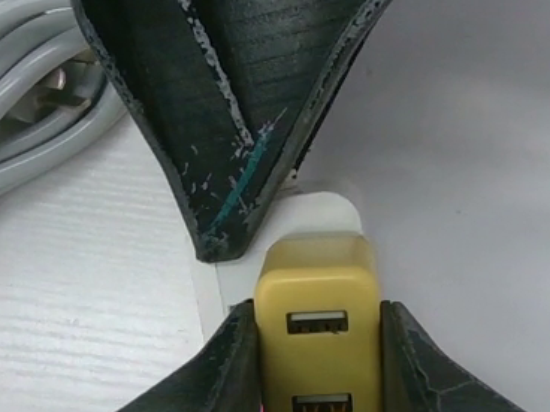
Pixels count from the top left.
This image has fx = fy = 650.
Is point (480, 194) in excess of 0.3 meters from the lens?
No.

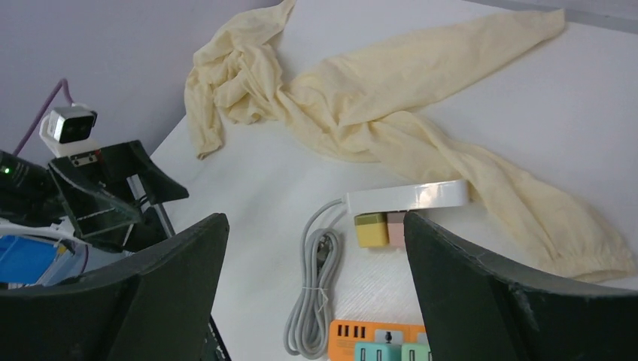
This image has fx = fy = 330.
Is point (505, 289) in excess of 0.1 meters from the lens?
No.

